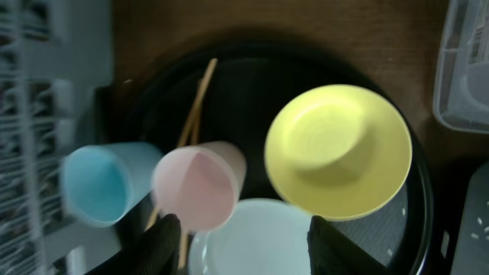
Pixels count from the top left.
Q1. If I draw an arrow from the light-blue cup to the gripper, does it point left or right?
Options: right | left
A1. right

Q2. In the camera image, with column numbers increasing leftward, does the light-blue cup have a larger or smaller column number than the gripper?
Options: smaller | larger
A2. larger

